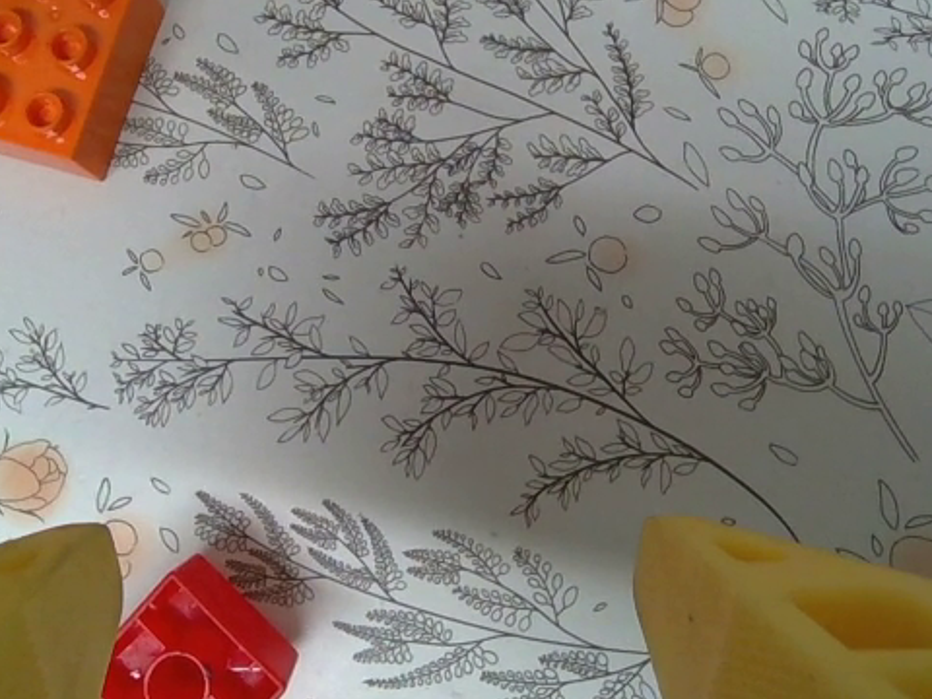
Prompt: Suppose someone pokes the dark red block seen at [200, 665] so it slides left in the picture; does it go toward the centre or away from the centre of the frame? Answer in JSON.
Response: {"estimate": "away from the centre"}

Prompt: If you kept only the pixel columns with index below width / 2, would the dark red block seen at [200, 665] still be visible? Answer in JSON.
Response: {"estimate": "yes"}

Prompt: In top-left-origin pixel coordinates, is the y of the six-stud orange brick seen at [72, 24] minus the y of the dark red block seen at [200, 665] positive or negative? Answer in JSON.
Response: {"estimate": "negative"}

